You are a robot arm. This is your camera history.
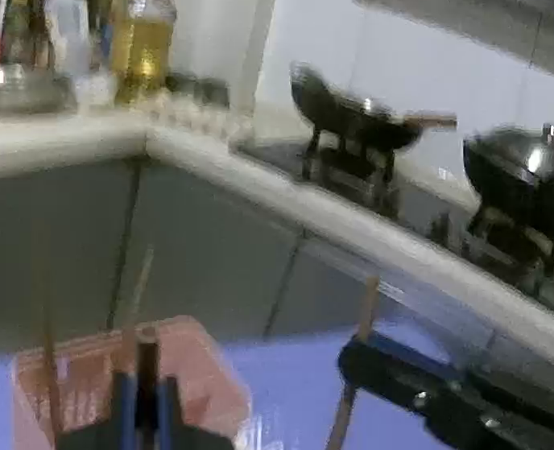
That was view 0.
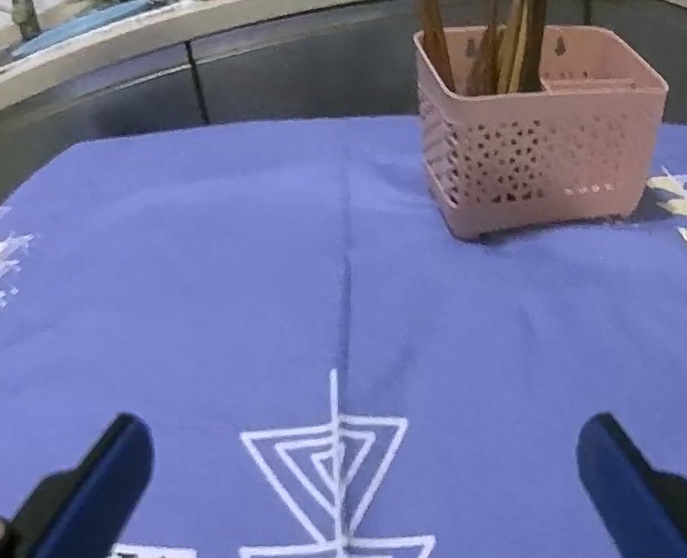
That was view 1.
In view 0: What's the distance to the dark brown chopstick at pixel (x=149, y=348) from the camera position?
11.4 centimetres
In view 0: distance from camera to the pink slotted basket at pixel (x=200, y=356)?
39.6 centimetres
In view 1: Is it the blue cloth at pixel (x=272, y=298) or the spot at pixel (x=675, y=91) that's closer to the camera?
the blue cloth at pixel (x=272, y=298)
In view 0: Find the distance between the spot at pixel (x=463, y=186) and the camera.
124.2 centimetres
